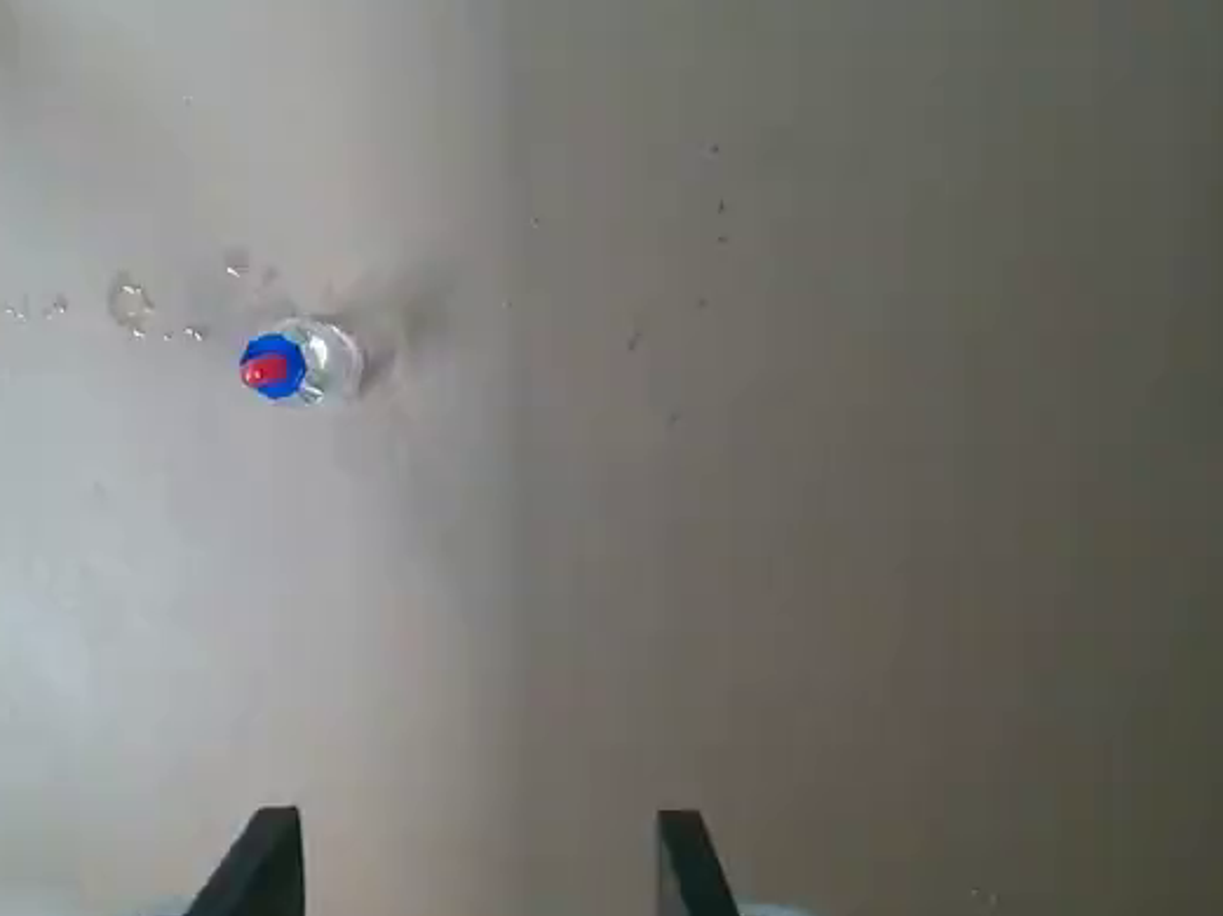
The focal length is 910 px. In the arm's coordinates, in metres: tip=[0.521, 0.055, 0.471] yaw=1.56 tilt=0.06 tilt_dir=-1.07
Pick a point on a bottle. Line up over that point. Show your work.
Bottle: at (303, 360)
Spot straight below the gripper: (562, 502)
Gap right in the image ≈ -0.142 m
Gap up in the image ≈ 0.093 m
Image right, in the arm's axes = (cos(yaw), sin(yaw)) = (cos(1.56), sin(1.56)) = (0.011, 1.000)
Image up, in the arm's axes = (-sin(yaw), cos(yaw)) = (-1.000, 0.011)
Move = gap right · image right + gap up · image up = -0.142 · (0.011, 1.000) + 0.093 · (-1.000, 0.011) = (-0.095, -0.141) m
Goal = tip + move = (0.521, 0.055) + (-0.095, -0.141) = (0.426, -0.086) m
Distance to move = √((-0.095)² + (-0.141)²) = 0.170 m
Lined up to begin with (within 0.02 m)? 0.170 ≥ 0.02, so no
